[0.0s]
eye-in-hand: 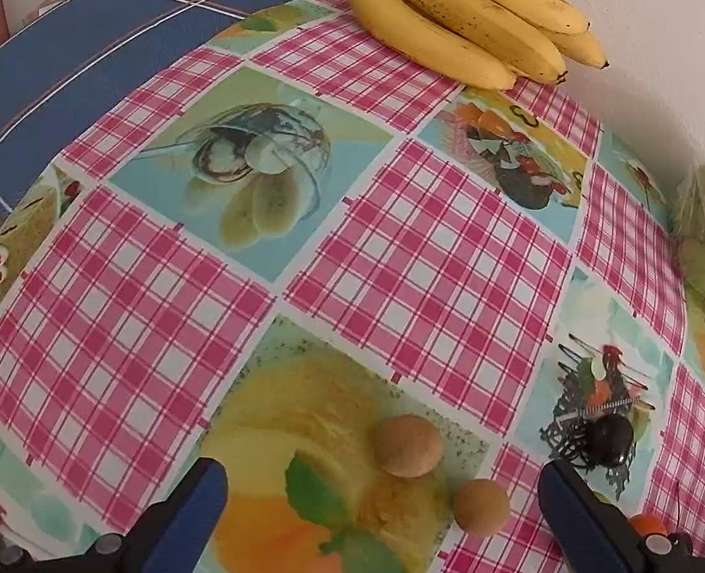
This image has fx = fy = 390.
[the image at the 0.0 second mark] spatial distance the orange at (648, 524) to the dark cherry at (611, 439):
60mm
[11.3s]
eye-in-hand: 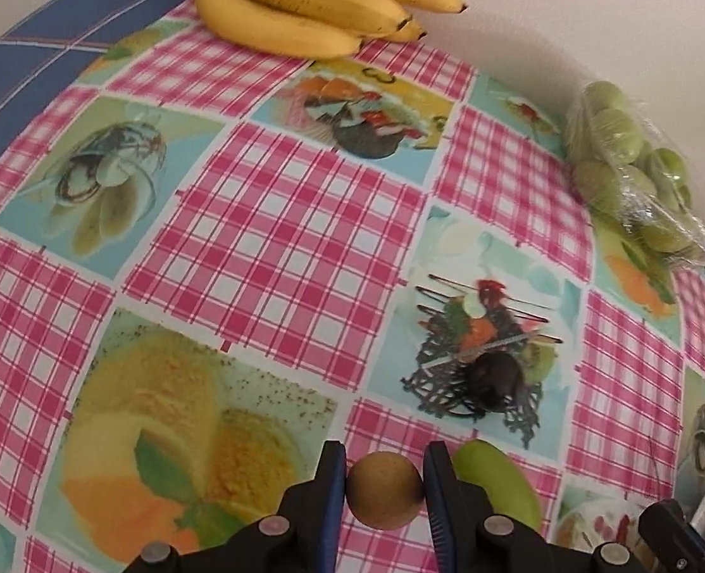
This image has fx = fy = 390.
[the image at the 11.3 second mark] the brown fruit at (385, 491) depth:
97mm
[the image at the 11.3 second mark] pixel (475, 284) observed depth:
207mm
